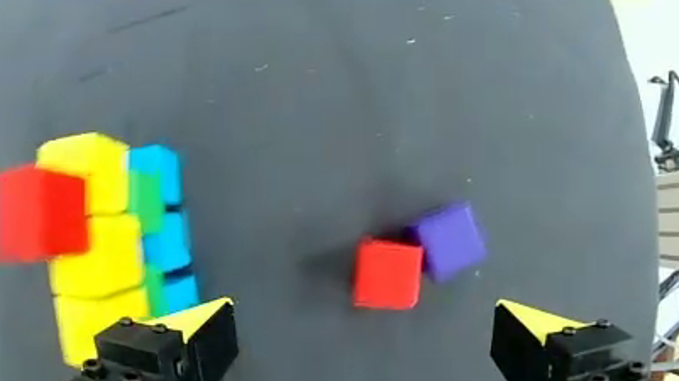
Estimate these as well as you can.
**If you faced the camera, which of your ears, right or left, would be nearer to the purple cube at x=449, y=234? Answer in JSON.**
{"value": "left"}

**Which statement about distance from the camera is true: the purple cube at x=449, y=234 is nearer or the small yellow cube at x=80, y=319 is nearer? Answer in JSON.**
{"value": "the small yellow cube is nearer"}

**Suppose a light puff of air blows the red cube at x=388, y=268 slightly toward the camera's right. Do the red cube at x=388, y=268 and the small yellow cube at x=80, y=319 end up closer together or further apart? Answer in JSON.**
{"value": "further apart"}

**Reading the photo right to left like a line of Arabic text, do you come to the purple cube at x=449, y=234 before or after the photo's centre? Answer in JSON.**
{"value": "before"}

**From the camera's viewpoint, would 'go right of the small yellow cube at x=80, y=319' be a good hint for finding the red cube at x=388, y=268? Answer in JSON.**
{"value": "yes"}

